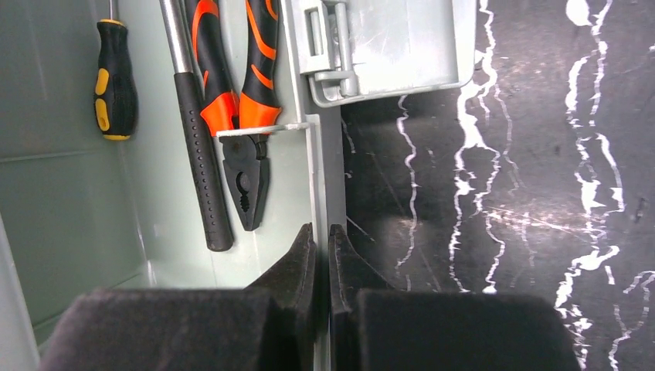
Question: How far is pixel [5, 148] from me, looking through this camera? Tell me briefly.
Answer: Pixel [5, 148] sits about 6.8 inches away.

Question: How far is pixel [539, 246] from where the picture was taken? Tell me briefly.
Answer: 7.7 inches or so.

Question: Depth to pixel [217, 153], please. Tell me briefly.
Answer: Its depth is about 8.9 inches.

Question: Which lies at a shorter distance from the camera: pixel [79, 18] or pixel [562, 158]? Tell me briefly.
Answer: That's pixel [562, 158].

